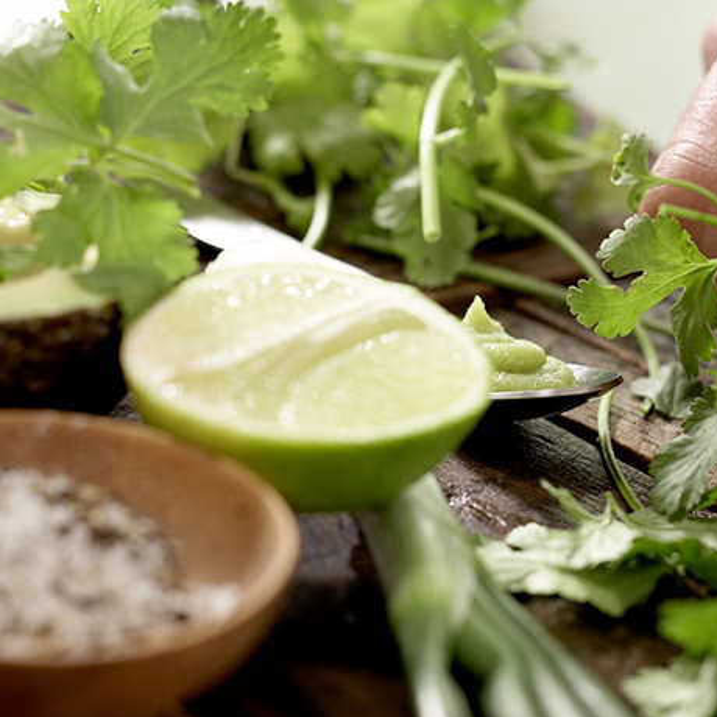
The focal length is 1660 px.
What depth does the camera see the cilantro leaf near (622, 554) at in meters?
0.231 m
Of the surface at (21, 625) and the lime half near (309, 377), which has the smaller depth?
the surface at (21, 625)
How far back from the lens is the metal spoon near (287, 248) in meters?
0.281 m
